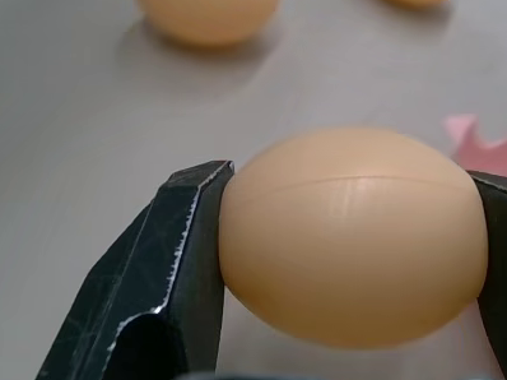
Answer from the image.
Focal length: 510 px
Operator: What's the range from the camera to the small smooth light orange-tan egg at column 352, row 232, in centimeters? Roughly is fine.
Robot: The small smooth light orange-tan egg at column 352, row 232 sits about 8 centimeters away.
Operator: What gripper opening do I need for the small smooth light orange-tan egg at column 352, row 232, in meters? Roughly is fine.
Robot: Around 0.04 meters across.
